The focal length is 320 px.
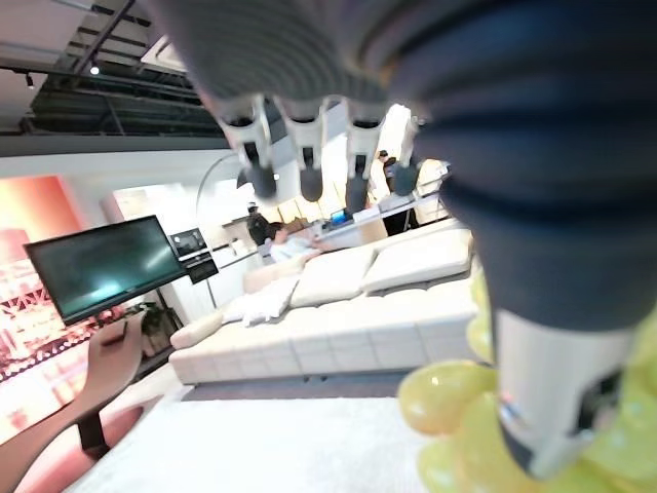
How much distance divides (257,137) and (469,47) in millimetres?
101

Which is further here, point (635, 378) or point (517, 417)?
point (635, 378)

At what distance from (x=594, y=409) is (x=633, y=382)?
0.06 meters

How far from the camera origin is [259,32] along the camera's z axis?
64 millimetres

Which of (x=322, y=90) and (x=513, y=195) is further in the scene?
(x=322, y=90)

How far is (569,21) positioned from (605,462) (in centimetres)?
10.1

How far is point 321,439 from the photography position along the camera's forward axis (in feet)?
5.17

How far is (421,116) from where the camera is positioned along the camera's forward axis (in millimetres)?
64

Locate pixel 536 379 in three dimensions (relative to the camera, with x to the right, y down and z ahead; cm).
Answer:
(2.9, 1.7, 4.6)

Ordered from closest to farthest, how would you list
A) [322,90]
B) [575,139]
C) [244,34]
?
[575,139] → [244,34] → [322,90]

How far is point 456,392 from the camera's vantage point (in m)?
0.07

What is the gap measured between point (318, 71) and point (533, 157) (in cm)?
5.5

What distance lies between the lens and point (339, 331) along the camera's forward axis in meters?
1.88

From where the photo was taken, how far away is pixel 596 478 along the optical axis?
0.08 m

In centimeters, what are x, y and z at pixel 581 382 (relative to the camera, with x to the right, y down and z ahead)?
(3.2, 1.6, 4.2)

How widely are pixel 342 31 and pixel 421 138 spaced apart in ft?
0.08

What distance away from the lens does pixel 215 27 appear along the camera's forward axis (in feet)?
0.20

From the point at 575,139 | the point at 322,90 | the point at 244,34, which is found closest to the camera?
the point at 575,139

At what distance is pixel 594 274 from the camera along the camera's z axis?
1.50 inches

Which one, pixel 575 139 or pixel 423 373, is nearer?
pixel 575 139

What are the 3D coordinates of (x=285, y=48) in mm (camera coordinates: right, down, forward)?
(-11, -46, 68)

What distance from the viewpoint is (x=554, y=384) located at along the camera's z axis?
0.144 feet

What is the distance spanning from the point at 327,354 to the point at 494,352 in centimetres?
198.3
